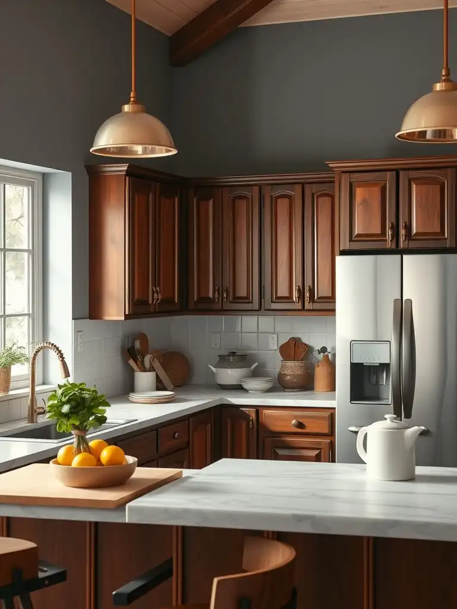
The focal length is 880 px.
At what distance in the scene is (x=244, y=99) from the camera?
5938 mm

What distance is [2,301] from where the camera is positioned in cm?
452

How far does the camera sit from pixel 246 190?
18.1 feet

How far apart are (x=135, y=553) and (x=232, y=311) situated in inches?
119

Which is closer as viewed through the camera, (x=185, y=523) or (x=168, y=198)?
(x=185, y=523)

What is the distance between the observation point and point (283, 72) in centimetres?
586

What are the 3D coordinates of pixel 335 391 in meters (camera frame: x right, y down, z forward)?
(0.64, 0.51, 5.21)

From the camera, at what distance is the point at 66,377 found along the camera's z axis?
159 inches

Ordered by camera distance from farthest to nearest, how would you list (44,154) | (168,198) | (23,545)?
(168,198), (44,154), (23,545)

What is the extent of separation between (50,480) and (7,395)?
1595 mm

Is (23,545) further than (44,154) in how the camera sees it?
No

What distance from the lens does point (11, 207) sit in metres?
4.61

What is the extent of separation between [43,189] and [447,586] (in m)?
3.23

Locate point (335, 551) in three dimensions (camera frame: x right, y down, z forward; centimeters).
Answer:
(31, 70, 251)

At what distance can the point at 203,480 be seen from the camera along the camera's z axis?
2.77 metres

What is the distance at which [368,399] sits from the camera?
479cm

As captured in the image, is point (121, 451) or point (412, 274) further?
point (412, 274)

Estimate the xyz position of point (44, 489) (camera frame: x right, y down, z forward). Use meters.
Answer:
(-0.54, 0.55, 2.60)

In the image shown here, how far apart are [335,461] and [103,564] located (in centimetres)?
258

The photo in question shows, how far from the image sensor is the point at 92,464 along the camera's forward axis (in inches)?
105

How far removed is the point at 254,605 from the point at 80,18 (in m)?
3.79

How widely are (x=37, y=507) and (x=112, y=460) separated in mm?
267

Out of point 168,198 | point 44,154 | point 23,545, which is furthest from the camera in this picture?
point 168,198
